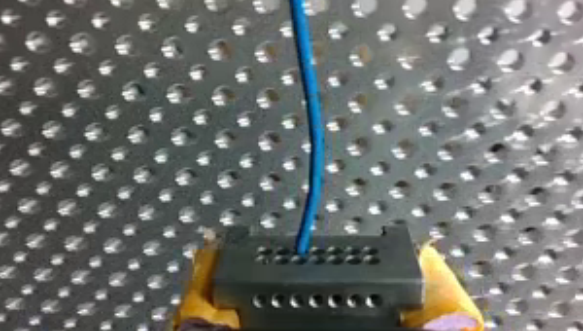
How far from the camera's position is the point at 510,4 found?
231mm

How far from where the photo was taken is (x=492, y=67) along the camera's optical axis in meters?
0.241

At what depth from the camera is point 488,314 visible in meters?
0.287

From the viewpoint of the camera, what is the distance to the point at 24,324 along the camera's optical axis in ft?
1.053

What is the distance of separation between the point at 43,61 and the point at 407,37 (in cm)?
15.7

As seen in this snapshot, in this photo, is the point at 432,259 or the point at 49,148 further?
the point at 49,148

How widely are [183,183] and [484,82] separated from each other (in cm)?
14.3

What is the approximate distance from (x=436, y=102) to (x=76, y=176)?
170mm

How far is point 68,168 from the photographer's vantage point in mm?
282

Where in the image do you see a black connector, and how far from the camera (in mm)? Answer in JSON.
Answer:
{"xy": [317, 275], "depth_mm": 114}

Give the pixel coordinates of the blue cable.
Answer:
[313, 121]

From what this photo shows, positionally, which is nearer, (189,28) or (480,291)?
(189,28)

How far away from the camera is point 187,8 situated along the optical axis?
0.806 feet

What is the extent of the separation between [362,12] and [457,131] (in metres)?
0.065

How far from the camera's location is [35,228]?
0.970 ft

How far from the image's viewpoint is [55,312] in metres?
0.316

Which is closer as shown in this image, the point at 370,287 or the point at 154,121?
the point at 370,287

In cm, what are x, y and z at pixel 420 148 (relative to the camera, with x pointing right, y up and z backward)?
(5.7, 0.7, -25.8)

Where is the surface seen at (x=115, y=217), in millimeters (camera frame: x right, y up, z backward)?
(-86, -25, -289)
